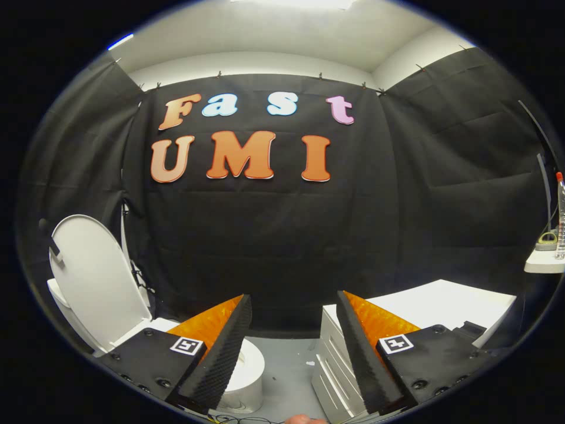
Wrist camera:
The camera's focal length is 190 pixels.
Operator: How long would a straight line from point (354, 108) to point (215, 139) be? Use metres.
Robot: 1.025 meters
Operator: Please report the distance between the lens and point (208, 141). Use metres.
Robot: 1.111 meters
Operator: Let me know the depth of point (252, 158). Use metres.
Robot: 1.105 meters
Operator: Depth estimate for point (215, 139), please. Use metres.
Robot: 1.108 meters
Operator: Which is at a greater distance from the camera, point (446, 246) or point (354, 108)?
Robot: point (354, 108)
